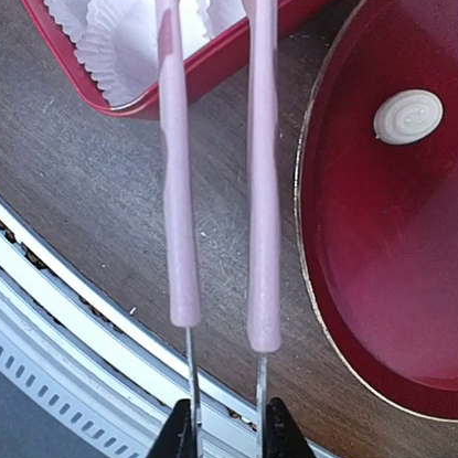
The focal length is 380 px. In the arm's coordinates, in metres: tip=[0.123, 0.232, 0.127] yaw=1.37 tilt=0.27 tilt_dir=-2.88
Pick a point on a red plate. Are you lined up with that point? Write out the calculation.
Red plate: pixel (437, 257)
Where the gripper would land: (255, 275)
Gap right in the picture ≈ 0.106 m
Gap up in the picture ≈ 0.009 m
Picture right, in the arm's axes = (cos(yaw), sin(yaw)) = (cos(1.37), sin(1.37)) = (0.199, 0.980)
Picture up, in the arm's axes = (-sin(yaw), cos(yaw)) = (-0.980, 0.199)
Move = gap right × picture right + gap up × picture up = 0.106 × (0.199, 0.980) + 0.009 × (-0.980, 0.199) = (0.012, 0.106) m
New position = tip + move = (0.123, 0.232) + (0.012, 0.106) = (0.135, 0.338) m
Length of the move = √(0.012² + 0.106²) = 0.107 m
Lined up (within 0.02 m)? 0.107 ≥ 0.02, so no
